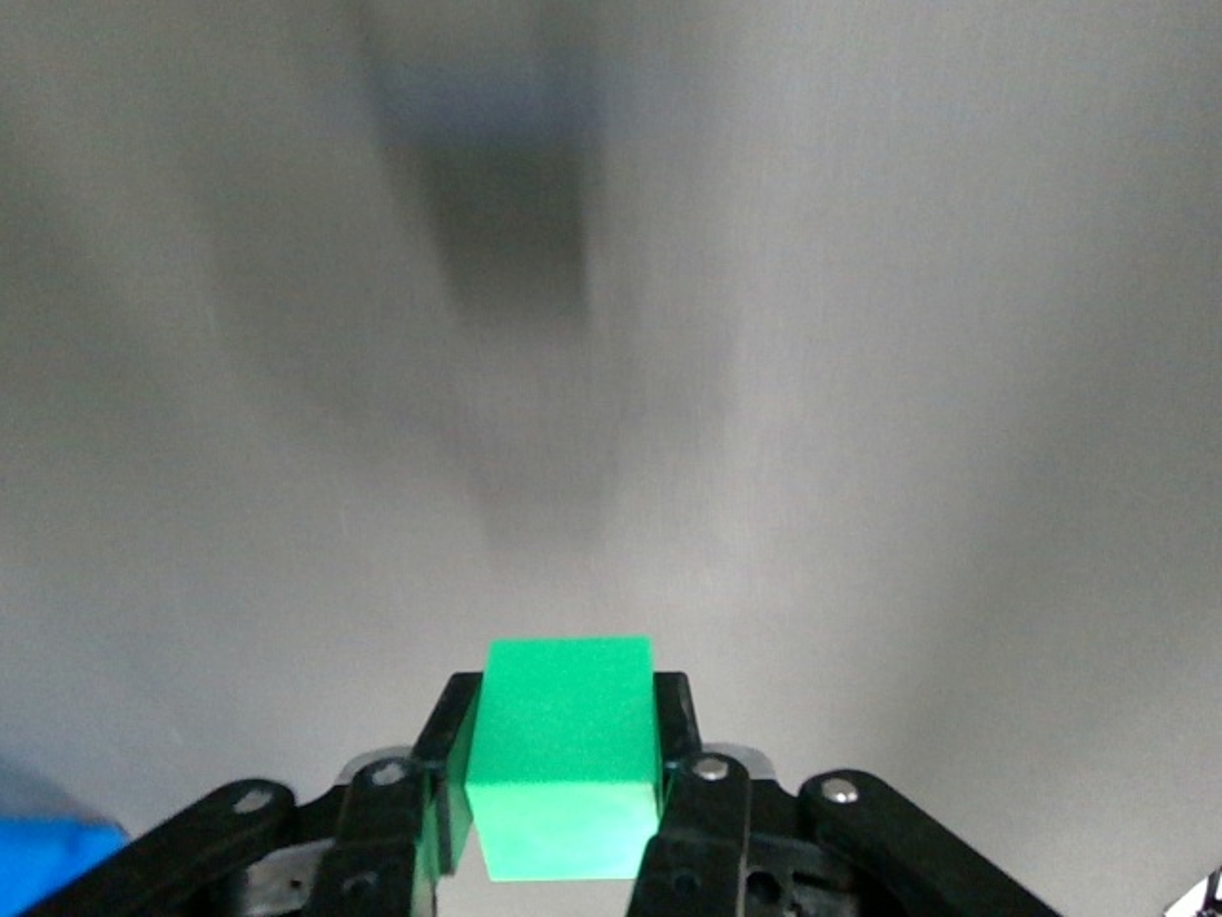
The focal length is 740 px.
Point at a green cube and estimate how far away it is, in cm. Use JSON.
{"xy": [568, 755], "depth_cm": 13.5}
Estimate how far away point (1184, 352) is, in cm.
20.3
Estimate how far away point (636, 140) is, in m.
0.17
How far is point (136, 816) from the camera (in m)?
0.41
